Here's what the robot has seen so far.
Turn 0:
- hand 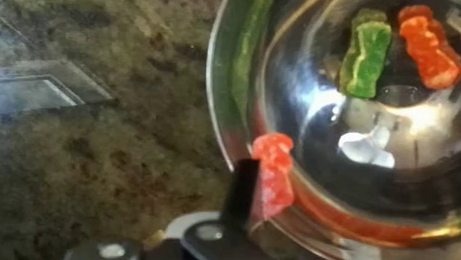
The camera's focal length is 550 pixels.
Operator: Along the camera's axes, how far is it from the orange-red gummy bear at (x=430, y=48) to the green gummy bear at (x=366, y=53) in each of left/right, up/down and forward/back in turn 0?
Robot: left by 23 millimeters, down by 2 millimeters, forward by 4 millimeters
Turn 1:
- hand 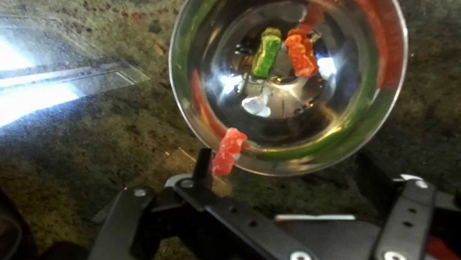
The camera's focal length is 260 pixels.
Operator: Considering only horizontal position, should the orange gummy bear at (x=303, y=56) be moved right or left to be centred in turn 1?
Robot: left
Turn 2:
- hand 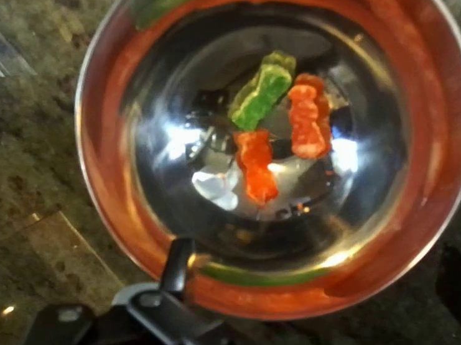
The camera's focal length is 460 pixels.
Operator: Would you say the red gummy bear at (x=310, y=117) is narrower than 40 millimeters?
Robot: yes
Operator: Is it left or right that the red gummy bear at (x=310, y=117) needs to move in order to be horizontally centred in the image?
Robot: left
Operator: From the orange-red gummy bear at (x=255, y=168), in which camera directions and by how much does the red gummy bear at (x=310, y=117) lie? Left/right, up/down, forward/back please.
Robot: right by 22 millimeters, up by 20 millimeters, back by 9 millimeters
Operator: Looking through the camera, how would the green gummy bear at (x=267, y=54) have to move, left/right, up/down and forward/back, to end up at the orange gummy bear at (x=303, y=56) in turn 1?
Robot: right by 24 millimeters, down by 2 millimeters, back by 4 millimeters
